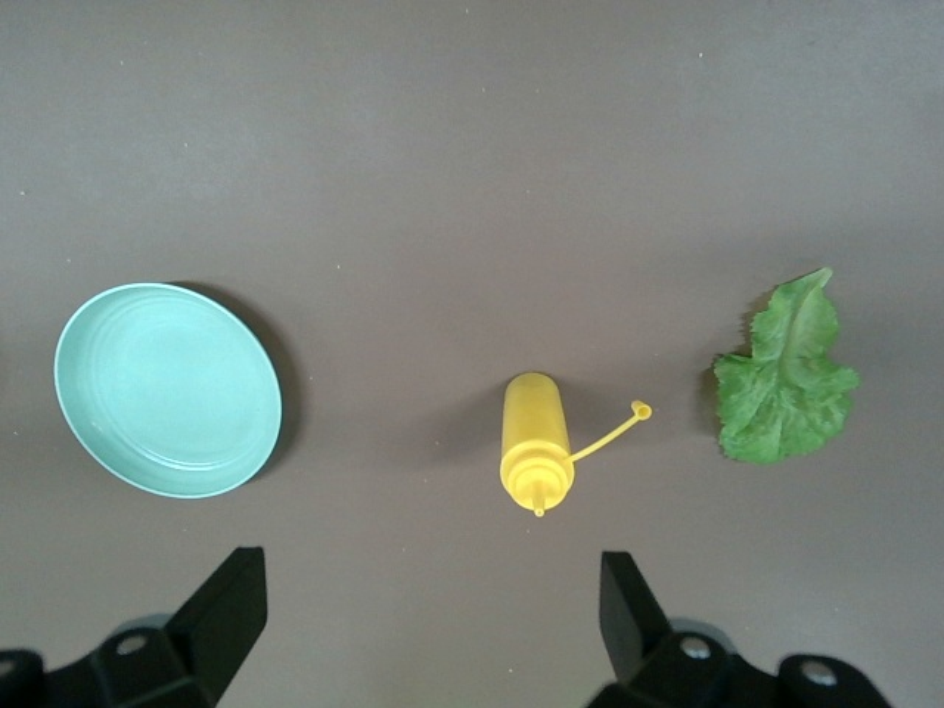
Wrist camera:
Input: Does nudging the yellow squeeze bottle at pixel (534, 438) toward the left edge of the picture mean closing in on the ruffled green lettuce leaf sideways?
Output: no
Input: Would a right-to-left scan of this photo reach the yellow squeeze bottle at pixel (534, 438) before the ruffled green lettuce leaf?
Output: no
